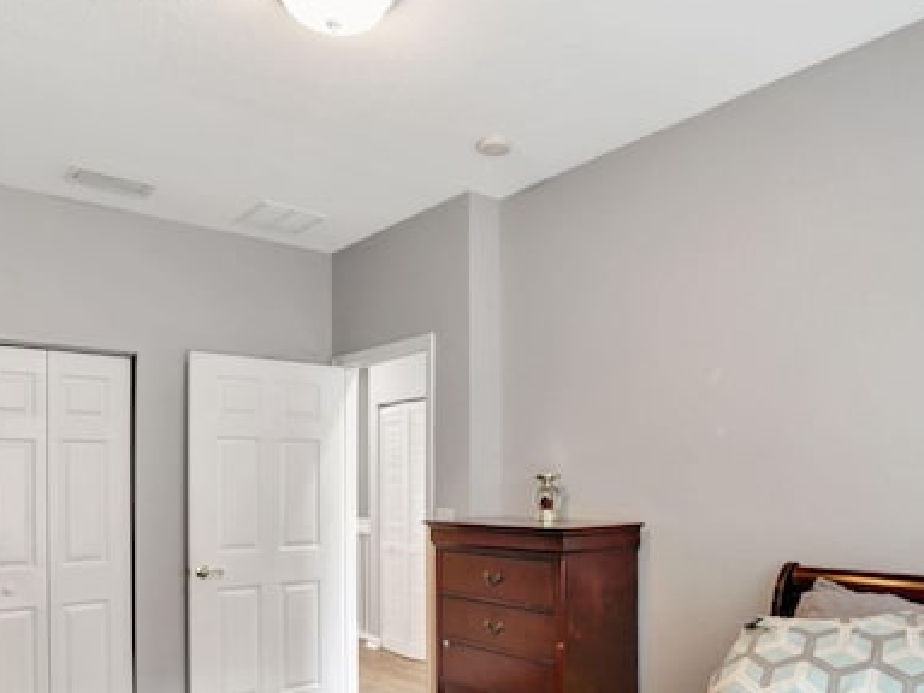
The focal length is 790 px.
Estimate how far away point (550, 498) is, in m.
3.412
